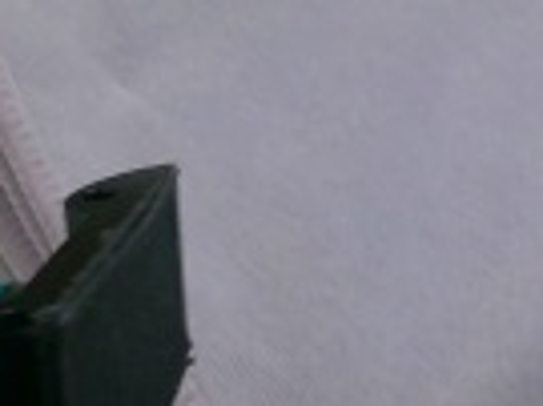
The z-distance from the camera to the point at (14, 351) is 72 millimeters.
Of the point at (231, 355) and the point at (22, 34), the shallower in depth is the point at (231, 355).
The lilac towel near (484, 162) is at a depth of 205 millimeters.
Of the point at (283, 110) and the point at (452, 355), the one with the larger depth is the point at (283, 110).
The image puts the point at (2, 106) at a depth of 162 millimeters.
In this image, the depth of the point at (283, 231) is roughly 179 millimeters.
